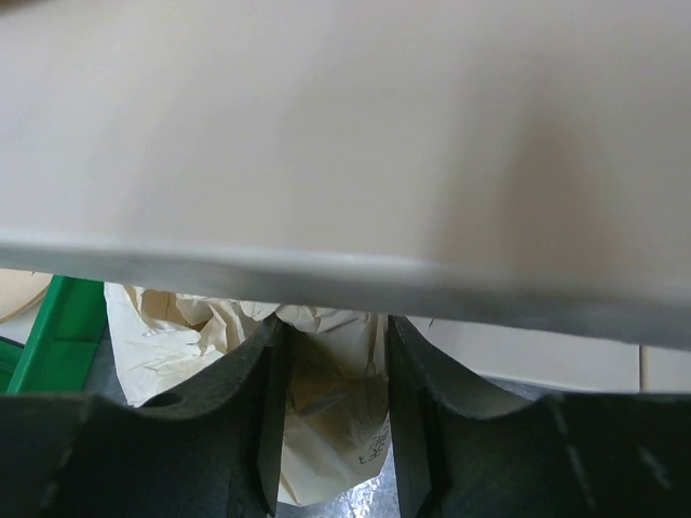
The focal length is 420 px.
Question: Is the spot at pixel [424, 356] more in the foreground than the spot at pixel [185, 346]?
Answer: Yes

Question: distance camera the spot at pixel [490, 377]
Measure in metres.
Answer: 0.224

Question: Which is nearer to the camera, would you say: the spot at pixel [341, 438] or the spot at pixel [412, 451]?
Answer: spot at pixel [412, 451]

Question: Which one is farther, camera-wise: the spot at pixel [150, 366] or the spot at pixel [19, 300]?
Answer: spot at pixel [19, 300]

Question: What distance separates the spot at pixel [424, 356] from the spot at pixel [490, 377], in metres?
Answer: 0.145

Question: How far does the spot at pixel [185, 346] sit from the spot at pixel [412, 451], in metres?
Answer: 0.088

